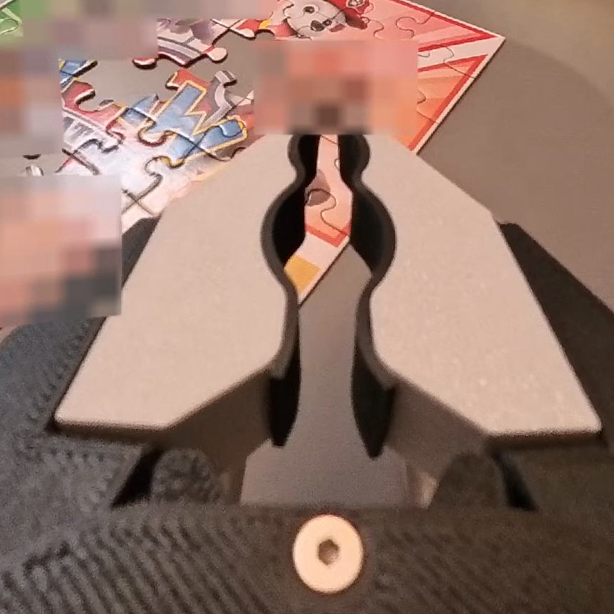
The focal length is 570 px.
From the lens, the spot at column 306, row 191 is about 21.2 cm away.
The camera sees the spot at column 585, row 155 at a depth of 21.0 cm.
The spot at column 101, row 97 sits 24.2 cm from the camera.
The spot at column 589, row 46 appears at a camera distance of 23.5 cm.
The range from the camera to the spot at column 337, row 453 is 17.6 cm.
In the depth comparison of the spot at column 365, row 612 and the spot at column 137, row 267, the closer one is the spot at column 365, row 612.
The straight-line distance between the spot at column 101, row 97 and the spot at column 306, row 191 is 10.9 cm.
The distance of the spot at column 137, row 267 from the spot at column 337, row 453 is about 10.5 cm.
